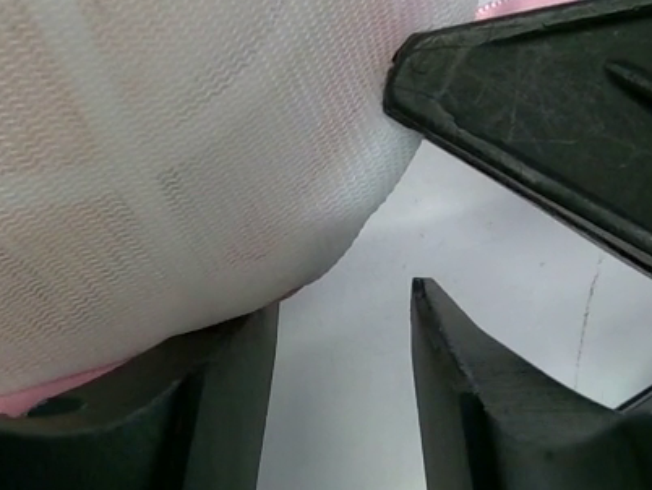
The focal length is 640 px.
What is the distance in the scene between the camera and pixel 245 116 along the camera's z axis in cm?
8.9

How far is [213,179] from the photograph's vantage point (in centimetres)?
9.2

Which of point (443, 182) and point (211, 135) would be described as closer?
point (211, 135)

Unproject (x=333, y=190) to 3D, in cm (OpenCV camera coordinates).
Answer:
(0.1, -0.9, 10.4)

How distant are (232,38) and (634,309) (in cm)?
36.8

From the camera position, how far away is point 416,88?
0.10m

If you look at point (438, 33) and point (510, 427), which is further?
point (438, 33)

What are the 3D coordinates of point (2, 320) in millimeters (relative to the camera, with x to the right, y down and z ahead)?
(-45, 10, 92)

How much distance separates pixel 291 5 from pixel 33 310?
5.6 cm

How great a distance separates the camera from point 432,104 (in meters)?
0.10

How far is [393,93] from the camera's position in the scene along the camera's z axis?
99mm

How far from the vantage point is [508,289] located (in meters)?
0.32

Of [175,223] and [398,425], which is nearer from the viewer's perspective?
[175,223]

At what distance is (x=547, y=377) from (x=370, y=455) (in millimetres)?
192

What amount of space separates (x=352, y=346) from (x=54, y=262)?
0.19 meters

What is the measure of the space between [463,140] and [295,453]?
181 millimetres

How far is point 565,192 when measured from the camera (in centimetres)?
9.9

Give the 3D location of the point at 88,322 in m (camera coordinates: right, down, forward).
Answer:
(-0.035, 0.011, 0.098)

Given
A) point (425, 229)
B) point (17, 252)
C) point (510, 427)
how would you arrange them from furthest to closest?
point (425, 229)
point (17, 252)
point (510, 427)

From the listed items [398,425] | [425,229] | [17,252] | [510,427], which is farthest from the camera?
[425,229]

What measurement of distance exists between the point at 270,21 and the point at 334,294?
0.19m

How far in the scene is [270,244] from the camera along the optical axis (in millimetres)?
104

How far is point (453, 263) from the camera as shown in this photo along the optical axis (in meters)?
0.31
